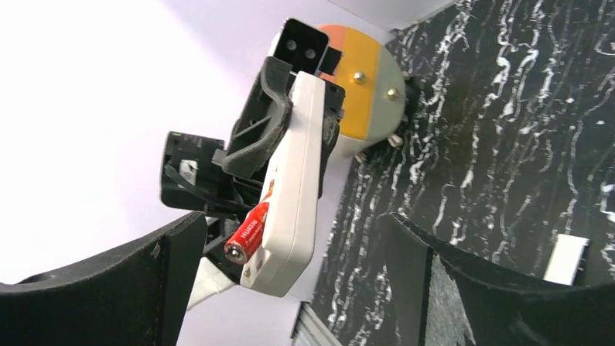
How far across, left or right, is the red battery from the jaws, in centimeters?
1.6 centimeters left
